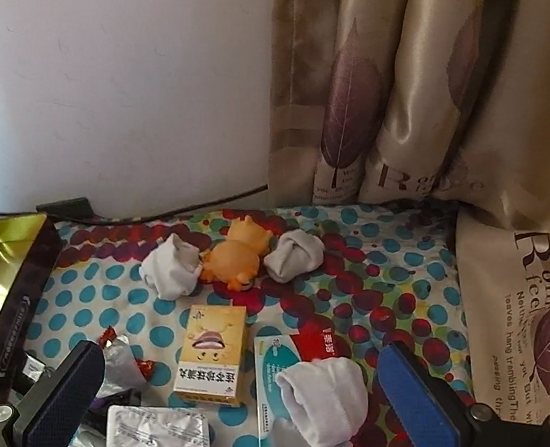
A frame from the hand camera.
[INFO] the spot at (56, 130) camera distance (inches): 13.4
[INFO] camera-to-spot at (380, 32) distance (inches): 9.6
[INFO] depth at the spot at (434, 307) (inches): 12.1
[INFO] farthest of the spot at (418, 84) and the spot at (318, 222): spot at (318, 222)
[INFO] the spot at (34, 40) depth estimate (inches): 10.1
